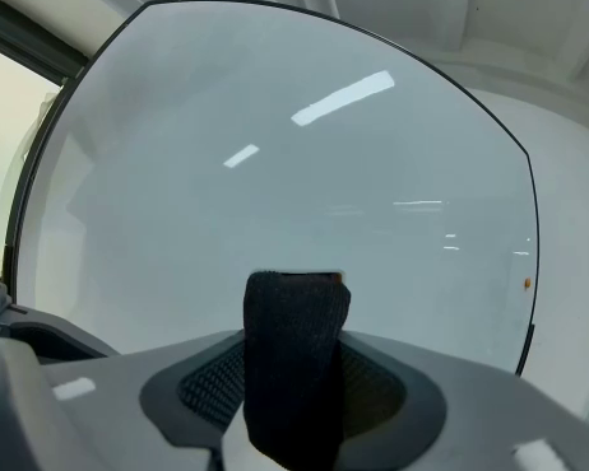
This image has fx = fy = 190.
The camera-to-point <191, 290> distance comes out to 19 centimetres.
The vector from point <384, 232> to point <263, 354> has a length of 21 centimetres.
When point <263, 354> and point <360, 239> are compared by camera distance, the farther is point <360, 239>.
